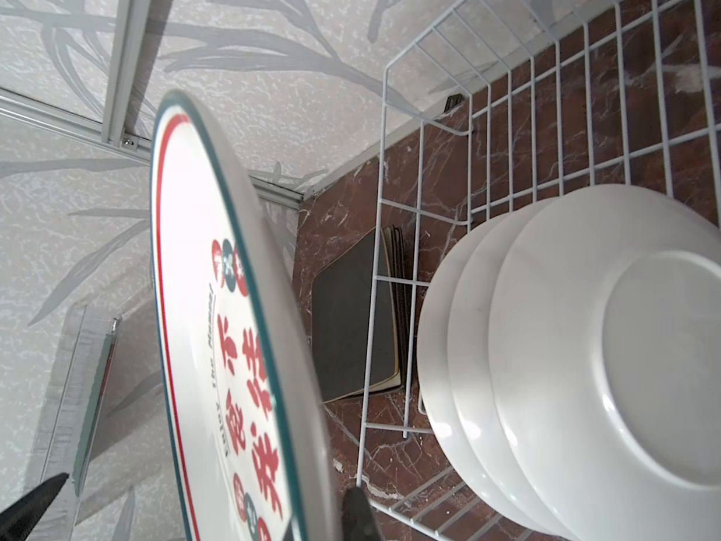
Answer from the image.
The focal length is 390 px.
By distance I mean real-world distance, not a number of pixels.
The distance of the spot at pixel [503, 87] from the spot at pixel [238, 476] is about 482 mm.
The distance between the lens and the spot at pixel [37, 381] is 608 mm.
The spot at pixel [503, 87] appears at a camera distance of 484 mm.
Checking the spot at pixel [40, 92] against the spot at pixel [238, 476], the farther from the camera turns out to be the spot at pixel [40, 92].
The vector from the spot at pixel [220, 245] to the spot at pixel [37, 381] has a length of 699 mm.
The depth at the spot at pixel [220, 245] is 142 mm.
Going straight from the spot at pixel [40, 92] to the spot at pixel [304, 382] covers 817 mm.
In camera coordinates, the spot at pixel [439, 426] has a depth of 247 mm.
